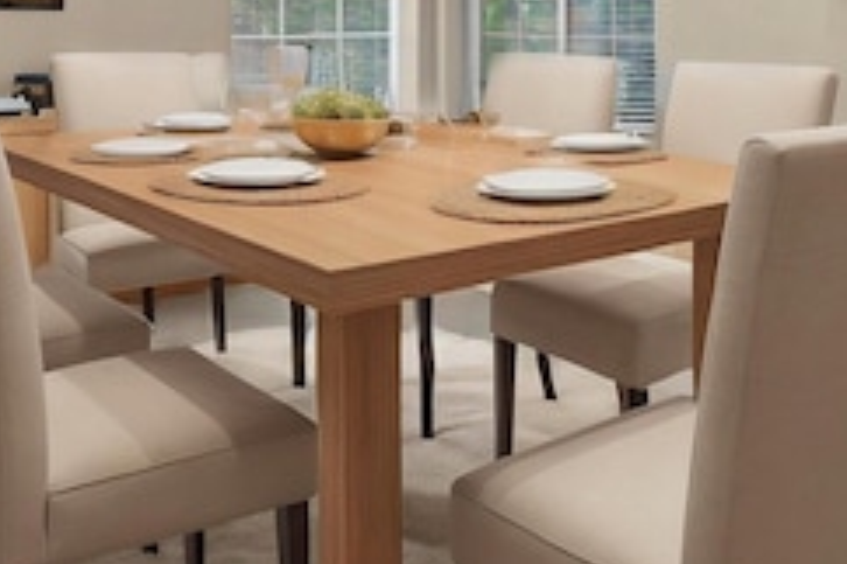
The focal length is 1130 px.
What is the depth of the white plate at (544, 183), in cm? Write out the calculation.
Edge pixels: (476, 184), (613, 184)
Real size ≈ 22.3 cm
Apparent size = 613 - 476 = 137 px
Depth = focal length · real size / apparent size = 1130 · 22.3 / 137 = 183.9 cm
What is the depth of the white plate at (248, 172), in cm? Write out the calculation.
Edge pixels: (188, 173), (323, 173)
Real size ≈ 23.3 cm
Apparent size = 323 - 188 = 135 px
Depth = focal length · real size / apparent size = 1130 · 23.3 / 135 = 195.0 cm
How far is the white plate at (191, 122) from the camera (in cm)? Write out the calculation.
Edge pixels: (152, 121), (233, 121)
Real size ≈ 19.6 cm
Apparent size = 233 - 152 = 81 px
Depth = focal length · real size / apparent size = 1130 · 19.6 / 81 = 273.4 cm
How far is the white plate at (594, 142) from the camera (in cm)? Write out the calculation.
Edge pixels: (550, 146), (649, 142)
Real size ≈ 21.6 cm
Apparent size = √((649 - 550)² + (146 - 142)²) = 99 px
Depth = focal length · real size / apparent size = 1130 · 21.6 / 99 = 246.5 cm
